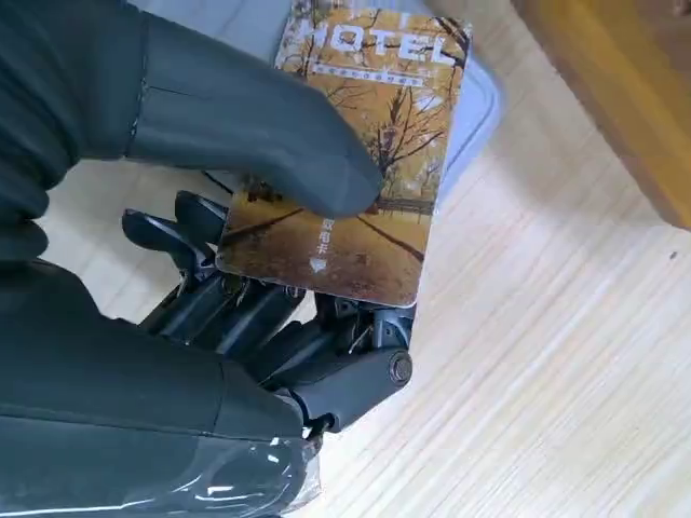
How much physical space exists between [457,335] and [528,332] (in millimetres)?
37

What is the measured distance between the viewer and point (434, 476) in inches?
9.01

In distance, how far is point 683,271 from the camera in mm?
228

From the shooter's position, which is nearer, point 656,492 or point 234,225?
point 234,225

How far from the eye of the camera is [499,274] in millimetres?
214

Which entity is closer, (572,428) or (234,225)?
(234,225)

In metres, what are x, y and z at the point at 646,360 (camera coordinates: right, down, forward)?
(0.158, 0.054, 0.235)

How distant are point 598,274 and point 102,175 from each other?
8.93 inches

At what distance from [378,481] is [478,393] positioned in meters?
0.065

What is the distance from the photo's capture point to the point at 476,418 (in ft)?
0.742

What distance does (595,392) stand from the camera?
0.234 metres

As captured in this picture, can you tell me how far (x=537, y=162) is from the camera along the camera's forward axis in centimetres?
20.7

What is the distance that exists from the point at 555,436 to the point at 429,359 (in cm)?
8.5

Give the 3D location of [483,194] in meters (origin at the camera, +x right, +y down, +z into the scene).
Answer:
(0.062, -0.029, 0.206)

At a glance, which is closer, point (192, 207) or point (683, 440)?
point (192, 207)

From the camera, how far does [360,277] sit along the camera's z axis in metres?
0.123

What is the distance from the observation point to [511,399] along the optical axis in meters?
0.227
